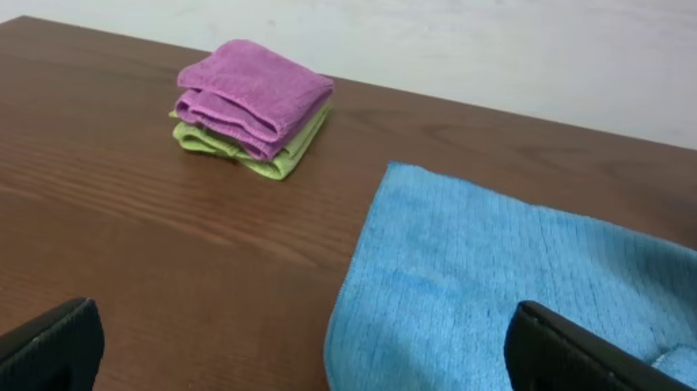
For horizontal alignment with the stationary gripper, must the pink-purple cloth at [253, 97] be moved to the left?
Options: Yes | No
No

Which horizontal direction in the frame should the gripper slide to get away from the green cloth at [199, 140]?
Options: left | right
right

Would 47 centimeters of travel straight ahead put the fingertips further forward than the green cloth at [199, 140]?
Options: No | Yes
Yes

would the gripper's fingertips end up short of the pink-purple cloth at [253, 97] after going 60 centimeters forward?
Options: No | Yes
No

